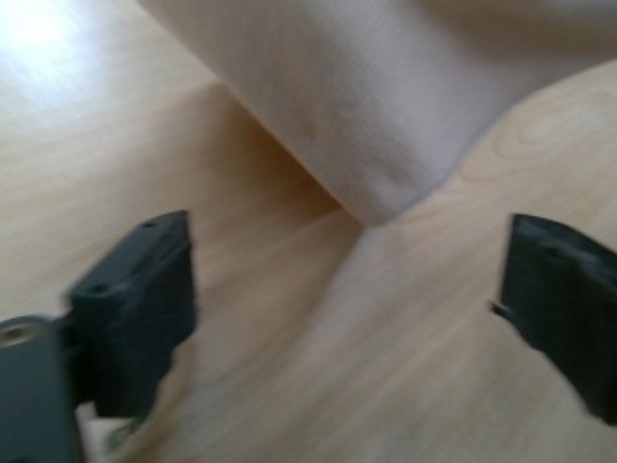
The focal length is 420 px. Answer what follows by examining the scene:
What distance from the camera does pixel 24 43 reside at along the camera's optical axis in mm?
147

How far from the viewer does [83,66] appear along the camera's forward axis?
0.487ft

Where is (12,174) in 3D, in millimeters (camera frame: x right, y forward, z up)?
(-84, 118, 16)

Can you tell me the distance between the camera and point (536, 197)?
180 millimetres

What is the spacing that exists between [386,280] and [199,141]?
79mm

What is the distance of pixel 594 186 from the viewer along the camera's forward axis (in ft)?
0.649

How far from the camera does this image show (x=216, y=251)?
0.404 ft

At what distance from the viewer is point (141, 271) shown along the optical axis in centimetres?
7.0

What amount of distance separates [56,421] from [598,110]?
293 mm

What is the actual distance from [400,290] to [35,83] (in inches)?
5.44

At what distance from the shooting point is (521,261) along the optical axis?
0.086 m

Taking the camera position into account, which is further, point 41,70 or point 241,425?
point 41,70

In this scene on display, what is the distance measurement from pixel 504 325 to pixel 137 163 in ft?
0.427

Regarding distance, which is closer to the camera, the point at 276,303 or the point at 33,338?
the point at 33,338

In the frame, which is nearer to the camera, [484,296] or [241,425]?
[241,425]

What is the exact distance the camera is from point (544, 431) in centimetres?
12.1

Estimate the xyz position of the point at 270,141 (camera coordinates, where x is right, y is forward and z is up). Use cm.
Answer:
(-1.4, 15.4, 3.3)
